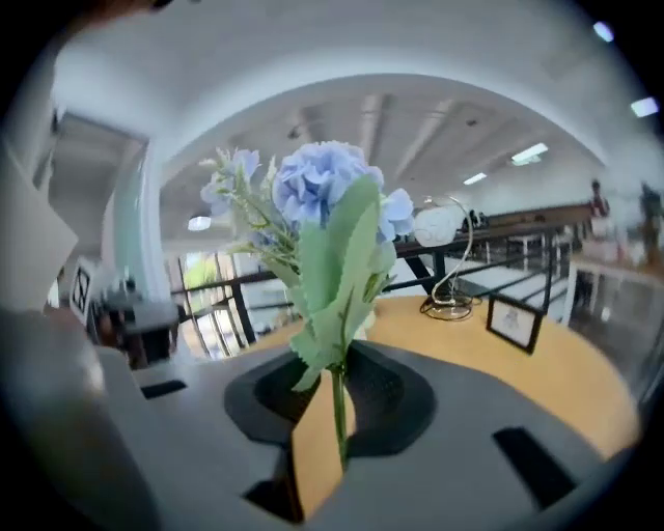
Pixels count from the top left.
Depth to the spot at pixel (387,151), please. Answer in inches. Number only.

140.3

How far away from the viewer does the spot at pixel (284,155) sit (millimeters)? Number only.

2895

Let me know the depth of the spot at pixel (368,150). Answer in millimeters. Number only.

3466

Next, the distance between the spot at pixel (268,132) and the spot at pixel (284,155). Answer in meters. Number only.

0.822

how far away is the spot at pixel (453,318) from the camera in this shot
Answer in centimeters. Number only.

37.1

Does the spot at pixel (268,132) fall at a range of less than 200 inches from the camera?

yes

